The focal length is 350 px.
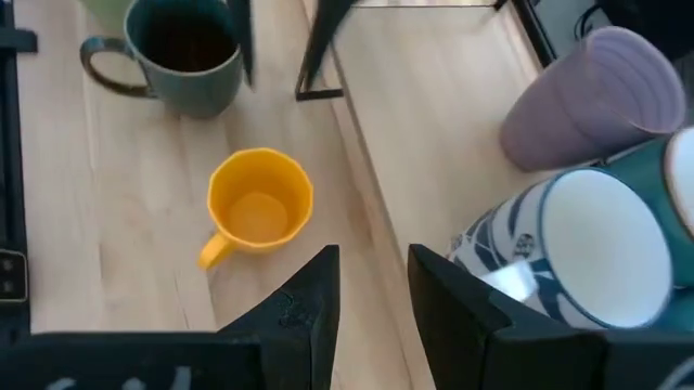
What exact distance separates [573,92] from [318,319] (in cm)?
25.7

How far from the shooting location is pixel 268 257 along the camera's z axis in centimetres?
37.9

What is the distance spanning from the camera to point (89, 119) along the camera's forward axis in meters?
0.376

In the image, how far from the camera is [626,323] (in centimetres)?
16.6

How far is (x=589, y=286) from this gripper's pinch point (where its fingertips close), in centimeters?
12.4

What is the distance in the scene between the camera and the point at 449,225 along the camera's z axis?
280mm

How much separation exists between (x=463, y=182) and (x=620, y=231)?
12.5cm

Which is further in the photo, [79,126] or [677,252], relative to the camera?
[79,126]

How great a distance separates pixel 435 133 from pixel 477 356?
0.263 metres

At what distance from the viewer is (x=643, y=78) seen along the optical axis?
262 millimetres

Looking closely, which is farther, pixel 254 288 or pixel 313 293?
pixel 254 288

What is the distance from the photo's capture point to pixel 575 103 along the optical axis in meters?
0.243

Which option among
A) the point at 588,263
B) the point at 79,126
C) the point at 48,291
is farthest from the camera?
the point at 79,126

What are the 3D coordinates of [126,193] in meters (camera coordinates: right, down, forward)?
(-0.225, -0.003, 0.362)

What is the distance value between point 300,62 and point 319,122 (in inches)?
3.65

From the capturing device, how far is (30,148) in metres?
0.352

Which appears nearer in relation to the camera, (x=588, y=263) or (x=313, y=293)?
(x=313, y=293)

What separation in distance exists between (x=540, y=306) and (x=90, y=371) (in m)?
0.188

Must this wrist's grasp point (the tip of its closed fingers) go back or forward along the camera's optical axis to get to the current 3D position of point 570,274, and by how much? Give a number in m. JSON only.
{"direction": "forward", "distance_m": 0.058}

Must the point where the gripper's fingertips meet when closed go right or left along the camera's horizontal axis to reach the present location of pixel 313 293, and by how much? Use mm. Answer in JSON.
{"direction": "left", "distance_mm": 17}

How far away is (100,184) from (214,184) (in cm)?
15.5

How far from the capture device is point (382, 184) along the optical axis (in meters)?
0.277

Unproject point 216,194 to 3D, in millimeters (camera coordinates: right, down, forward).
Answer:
(-111, -2, 306)

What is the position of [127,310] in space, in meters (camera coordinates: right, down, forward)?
(-0.204, 0.107, 0.329)

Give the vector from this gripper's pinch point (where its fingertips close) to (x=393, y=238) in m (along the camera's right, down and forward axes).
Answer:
(0.026, 0.014, 0.160)

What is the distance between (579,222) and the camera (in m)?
0.179

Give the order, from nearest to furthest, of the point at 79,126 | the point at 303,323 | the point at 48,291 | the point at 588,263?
the point at 303,323, the point at 588,263, the point at 48,291, the point at 79,126
